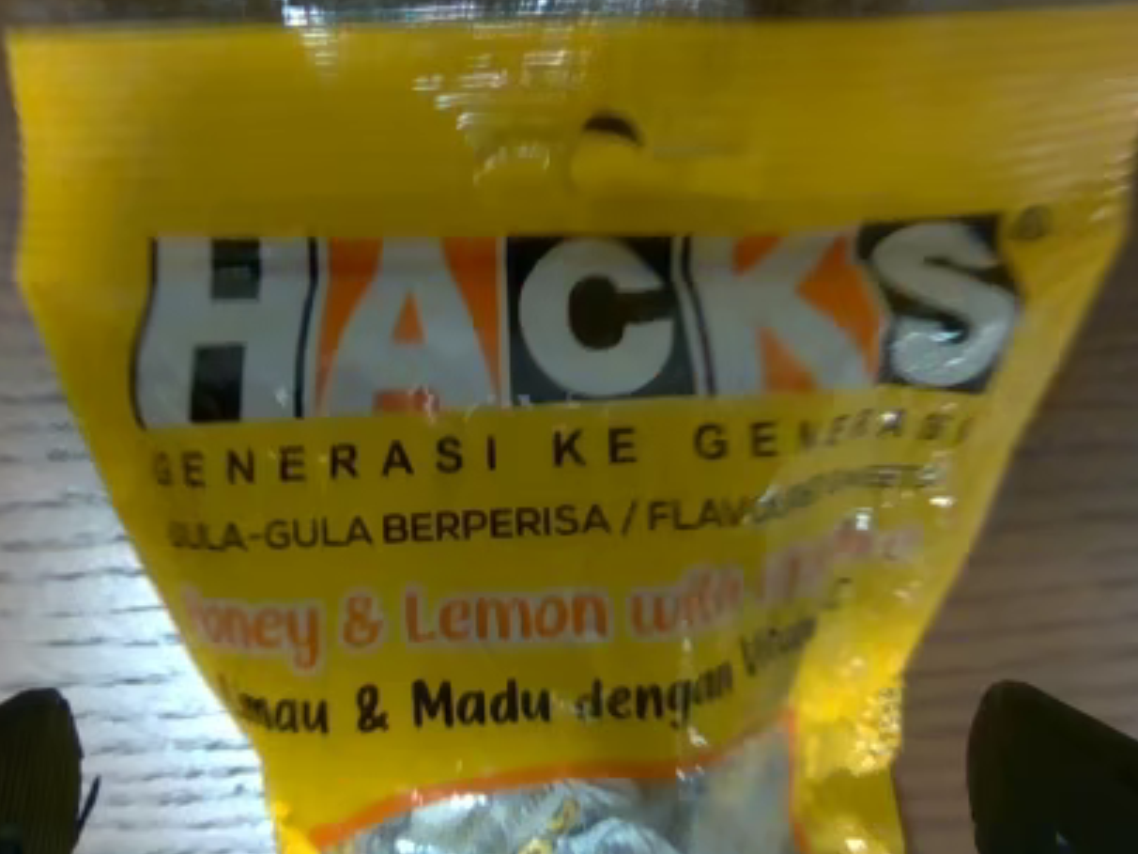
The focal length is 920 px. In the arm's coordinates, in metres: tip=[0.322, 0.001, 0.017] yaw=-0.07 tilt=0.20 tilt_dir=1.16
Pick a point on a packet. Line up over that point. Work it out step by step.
Packet: pixel (559, 277)
Spot straight below the gripper: (508, 760)
Gap right in the picture ≈ 0.006 m
Gap up in the picture ≈ 0.050 m
Picture right, in the arm's axes = (cos(yaw), sin(yaw)) = (cos(-0.07), sin(-0.07)) = (0.998, -0.070)
Picture up, in the arm's axes = (-sin(yaw), cos(yaw)) = (0.070, 0.998)
Move = gap right × picture right + gap up × picture up = 0.006 × (0.998, -0.070) + 0.050 × (0.070, 0.998) = (0.009, 0.049) m
Goal = tip + move = (0.322, 0.001) + (0.009, 0.049) = (0.331, 0.050) m
Distance to move = √(0.009² + 0.049²) = 0.050 m
Lined up before moving (within 0.02 m)? 0.050 ≥ 0.02, so no
